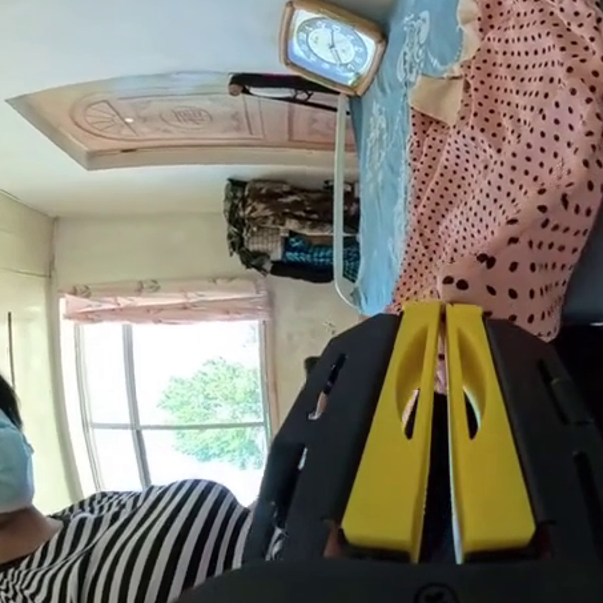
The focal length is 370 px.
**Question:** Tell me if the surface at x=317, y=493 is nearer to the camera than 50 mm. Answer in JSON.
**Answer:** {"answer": false}

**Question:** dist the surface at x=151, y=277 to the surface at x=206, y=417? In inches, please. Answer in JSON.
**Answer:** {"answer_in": 53.3}

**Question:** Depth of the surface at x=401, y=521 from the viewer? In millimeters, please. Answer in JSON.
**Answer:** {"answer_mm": 58}

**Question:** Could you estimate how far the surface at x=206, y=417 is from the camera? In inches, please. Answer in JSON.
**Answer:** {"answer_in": 139.2}

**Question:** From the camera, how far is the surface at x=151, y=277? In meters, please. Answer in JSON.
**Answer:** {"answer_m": 3.347}

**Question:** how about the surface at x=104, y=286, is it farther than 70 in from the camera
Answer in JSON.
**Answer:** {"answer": true}

